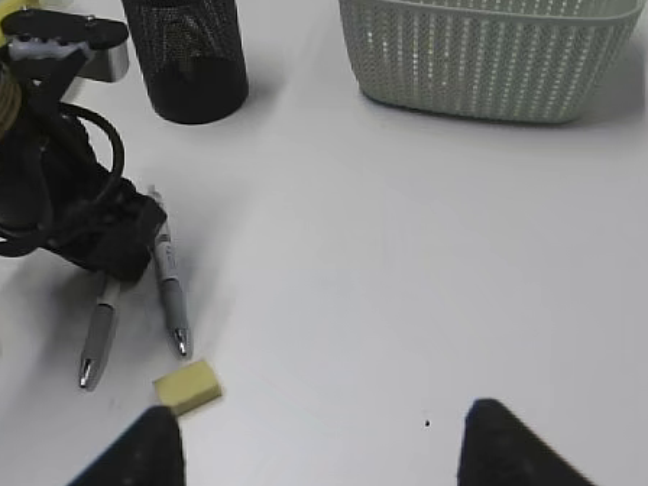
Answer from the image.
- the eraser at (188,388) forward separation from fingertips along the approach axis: 216 mm.
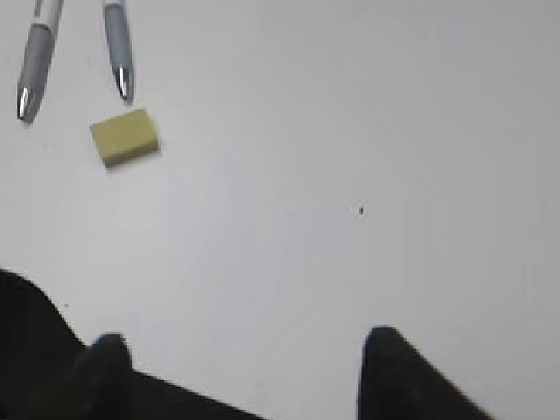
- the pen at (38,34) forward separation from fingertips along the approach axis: 280 mm.
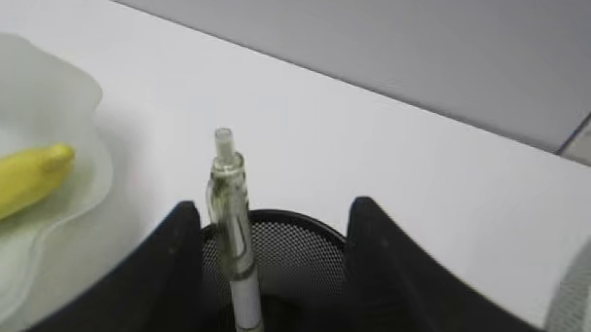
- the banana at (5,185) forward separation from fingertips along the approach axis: 117 mm.
